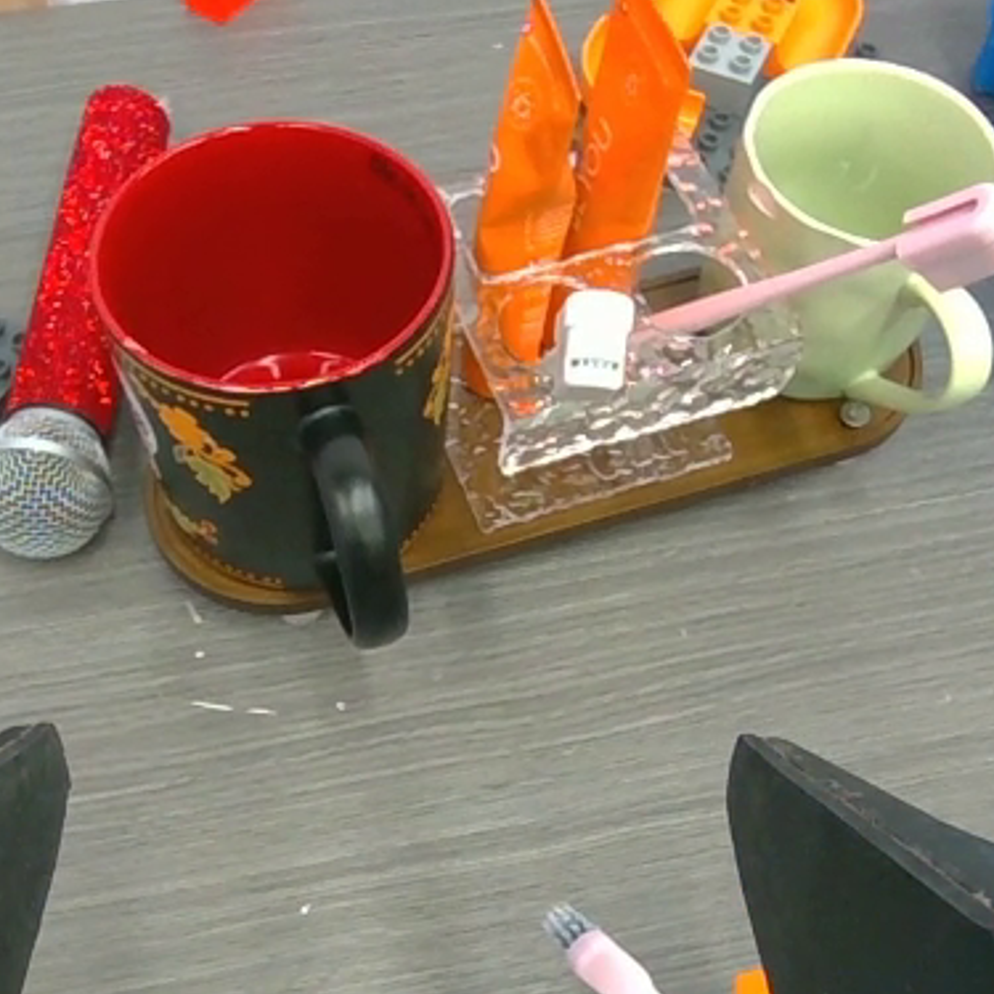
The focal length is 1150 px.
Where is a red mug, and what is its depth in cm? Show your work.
Position in the image: (276, 231)
Opposite edges: (273, 123), (273, 587)
Size in the image = 587 - 123 = 464 px
True size ≈ 14.6 cm
Distance from the camera = focal length × true size / size in the image = 1150 × 14.6 / 464 = 36.2 cm
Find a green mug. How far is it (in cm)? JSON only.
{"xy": [870, 139], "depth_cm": 41.2}
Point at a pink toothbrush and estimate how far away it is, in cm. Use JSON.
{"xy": [605, 966], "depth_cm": 22.6}
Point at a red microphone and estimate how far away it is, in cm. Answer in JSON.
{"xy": [43, 497], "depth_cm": 40.2}
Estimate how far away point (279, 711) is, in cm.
40.8
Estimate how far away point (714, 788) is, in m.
0.395
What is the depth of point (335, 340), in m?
0.419
